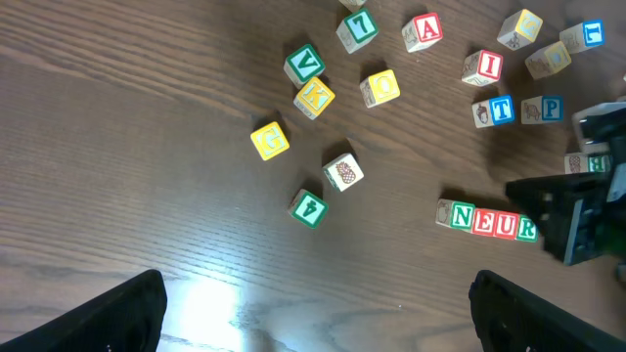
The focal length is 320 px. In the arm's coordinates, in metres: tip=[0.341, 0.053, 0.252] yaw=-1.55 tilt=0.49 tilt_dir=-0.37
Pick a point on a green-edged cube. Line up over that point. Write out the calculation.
Green-edged cube: at (307, 208)
Where the gripper would land: (266, 206)
Gap right in the picture: about 0.040 m
Gap up in the picture: about 0.000 m
Picture right, in the arm's axes = (cos(yaw), sin(yaw)) = (cos(-1.55), sin(-1.55)) = (0.021, -1.000)
Picture up, in the arm's axes = (-sin(yaw), cos(yaw)) = (1.000, 0.021)
Move = gap right * picture right + gap up * picture up = 0.040 * (0.021, -1.000) + 0.000 * (1.000, 0.021) = (0.001, -0.040) m
Target = tip + move = (0.341, 0.053) + (0.001, -0.040) = (0.342, 0.013) m
Distance to move = sqrt(0.001^2 + (-0.040)^2) = 0.040 m
Lined up before moving (within 0.02 m)? 0.040 >= 0.02, so no
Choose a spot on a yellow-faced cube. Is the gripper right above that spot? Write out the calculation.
Yellow-faced cube: at (270, 142)
Where the gripper would land: (266, 206)
Gap right in the picture: about 0.001 m
Gap up in the picture: about 0.067 m
Picture right, in the arm's axes = (cos(yaw), sin(yaw)) = (cos(-1.55), sin(-1.55)) = (0.021, -1.000)
Picture up, in the arm's axes = (-sin(yaw), cos(yaw)) = (1.000, 0.021)
Move = gap right * picture right + gap up * picture up = 0.001 * (0.021, -1.000) + 0.067 * (1.000, 0.021) = (0.067, 0.000) m
Target = tip + move = (0.341, 0.053) + (0.067, 0.000) = (0.408, 0.053) m
Distance to move = sqrt(0.067^2 + 0.000^2) = 0.067 m
Lined up (within 0.02 m)? 0.067 >= 0.02, so no
